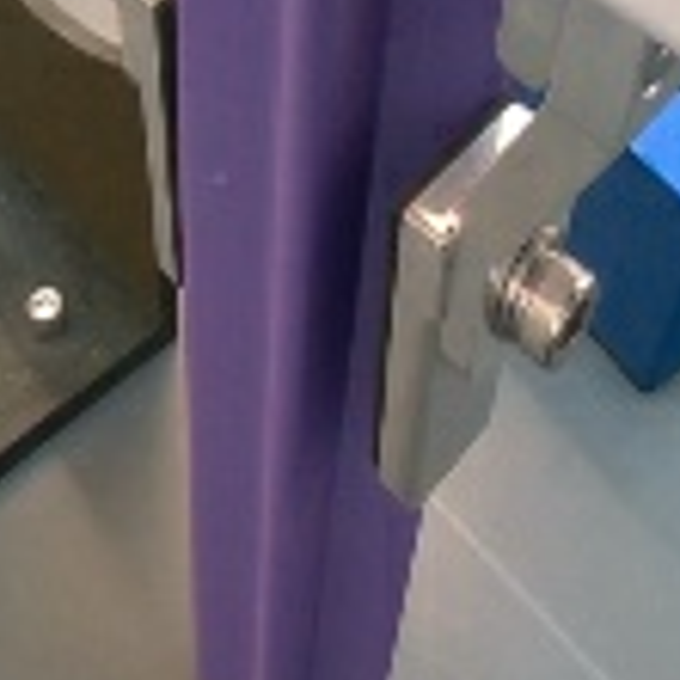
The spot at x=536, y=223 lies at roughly 11.6 cm from the camera.
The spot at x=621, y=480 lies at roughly 27.7 cm from the camera.
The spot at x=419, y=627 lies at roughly 24.3 cm from the camera.
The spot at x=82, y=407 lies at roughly 26.6 cm from the camera.
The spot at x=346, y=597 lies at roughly 18.6 cm from the camera.
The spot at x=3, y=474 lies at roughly 25.2 cm from the camera.
